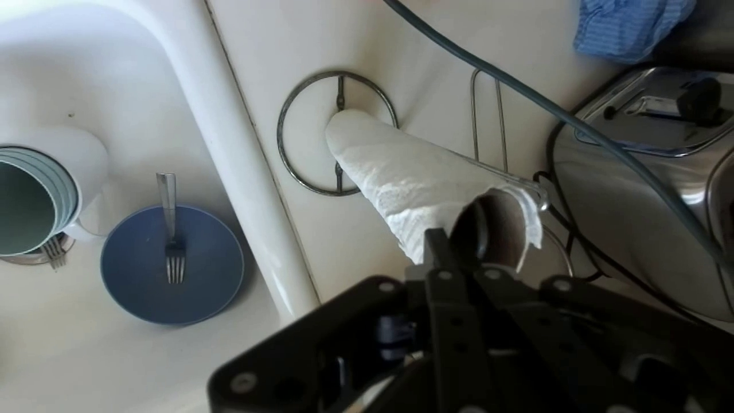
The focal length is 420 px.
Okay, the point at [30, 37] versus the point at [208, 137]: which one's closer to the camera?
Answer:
That's the point at [208, 137].
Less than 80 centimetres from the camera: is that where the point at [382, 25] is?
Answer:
yes
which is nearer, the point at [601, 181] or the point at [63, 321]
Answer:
The point at [601, 181] is nearer the lens.
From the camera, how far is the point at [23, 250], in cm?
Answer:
38.5 centimetres, roughly.
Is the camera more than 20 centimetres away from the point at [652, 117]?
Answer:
yes
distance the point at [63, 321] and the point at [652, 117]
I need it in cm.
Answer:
About 75.8 centimetres apart.
